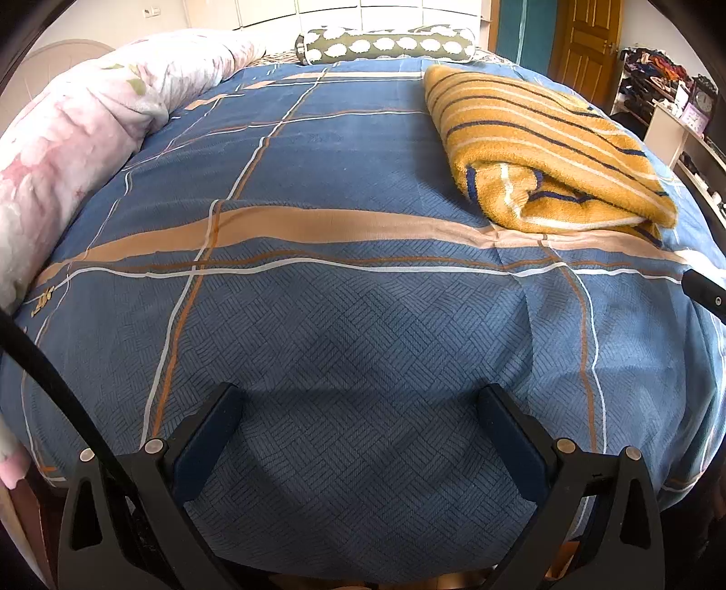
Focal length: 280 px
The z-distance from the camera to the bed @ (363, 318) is 117mm.
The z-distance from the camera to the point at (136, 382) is 102mm.
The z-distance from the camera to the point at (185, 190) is 197mm.
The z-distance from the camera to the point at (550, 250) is 132mm.
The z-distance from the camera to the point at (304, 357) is 109mm.
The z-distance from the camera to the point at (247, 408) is 98mm.
